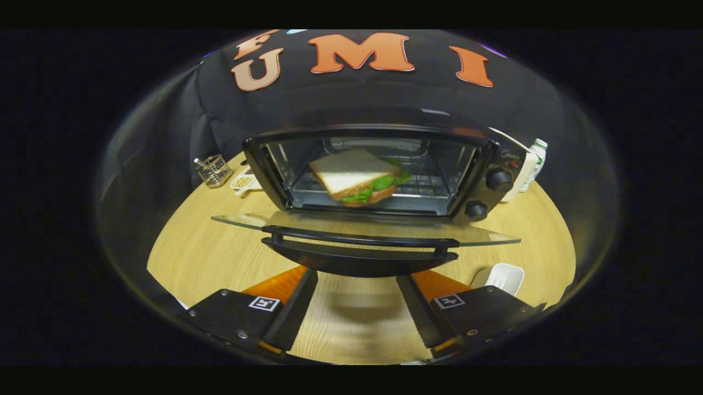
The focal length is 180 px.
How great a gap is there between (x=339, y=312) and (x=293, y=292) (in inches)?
6.31

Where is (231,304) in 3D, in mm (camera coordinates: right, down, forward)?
(-63, 58, 60)

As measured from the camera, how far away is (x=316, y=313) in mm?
208

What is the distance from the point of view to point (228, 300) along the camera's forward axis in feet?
0.207

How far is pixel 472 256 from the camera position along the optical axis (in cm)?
25.2

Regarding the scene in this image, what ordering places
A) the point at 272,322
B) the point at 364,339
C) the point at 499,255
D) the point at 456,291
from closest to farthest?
1. the point at 272,322
2. the point at 456,291
3. the point at 364,339
4. the point at 499,255

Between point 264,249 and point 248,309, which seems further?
point 264,249

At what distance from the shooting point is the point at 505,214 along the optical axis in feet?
1.021

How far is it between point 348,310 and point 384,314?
50mm

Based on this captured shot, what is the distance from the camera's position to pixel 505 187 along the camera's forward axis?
0.173 m

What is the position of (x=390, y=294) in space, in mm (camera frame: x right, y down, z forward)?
(49, 147, 224)

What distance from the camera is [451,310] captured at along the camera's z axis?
2.40 inches

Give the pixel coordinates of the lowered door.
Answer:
(360, 231)

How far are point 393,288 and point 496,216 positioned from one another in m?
0.288

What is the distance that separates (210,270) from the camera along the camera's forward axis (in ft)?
0.871

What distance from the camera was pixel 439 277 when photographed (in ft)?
0.352

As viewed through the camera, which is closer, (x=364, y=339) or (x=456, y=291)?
(x=456, y=291)

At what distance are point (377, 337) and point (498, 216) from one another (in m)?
0.363
